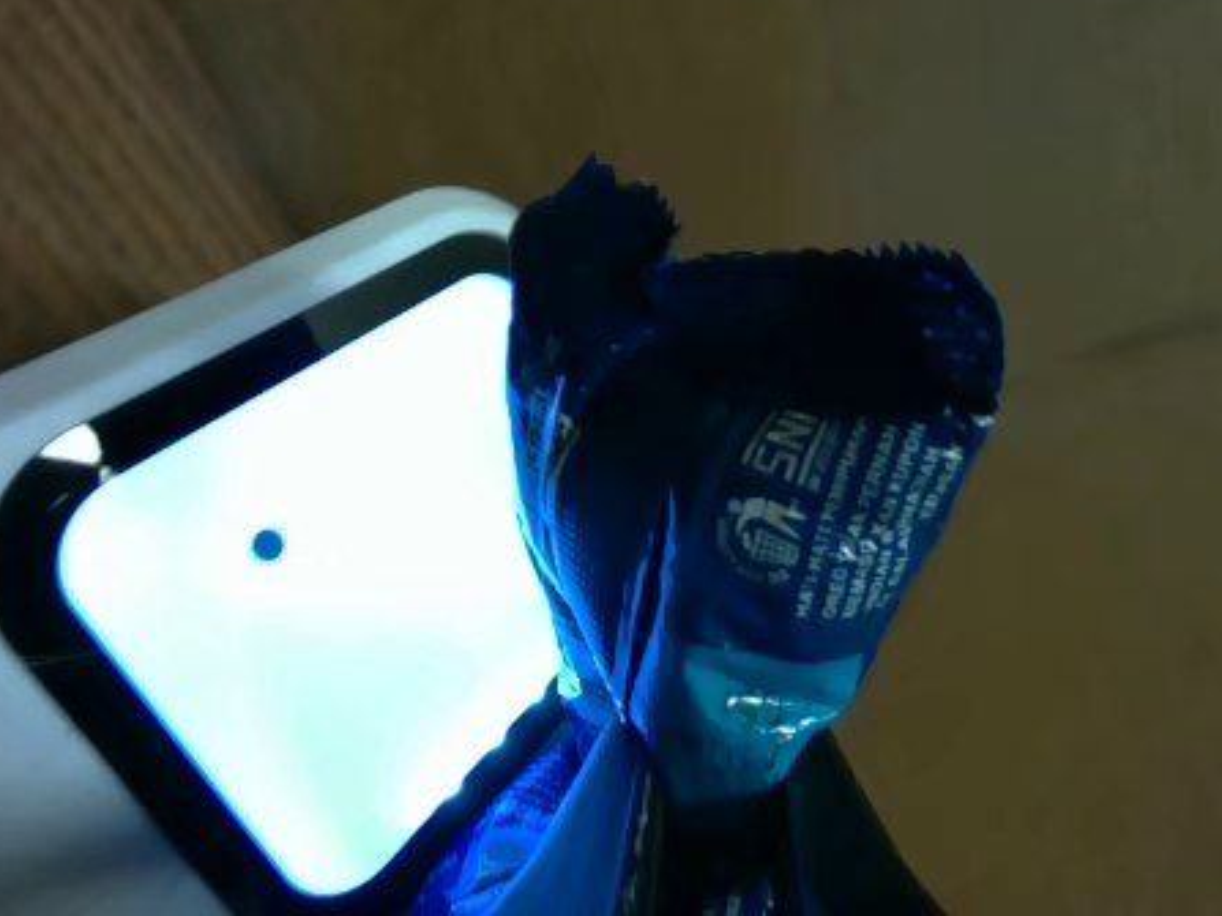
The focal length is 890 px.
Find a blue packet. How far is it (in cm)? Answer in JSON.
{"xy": [753, 395], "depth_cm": 7.4}
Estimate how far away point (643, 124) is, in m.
0.201
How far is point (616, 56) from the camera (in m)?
0.195
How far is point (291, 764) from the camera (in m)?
0.107
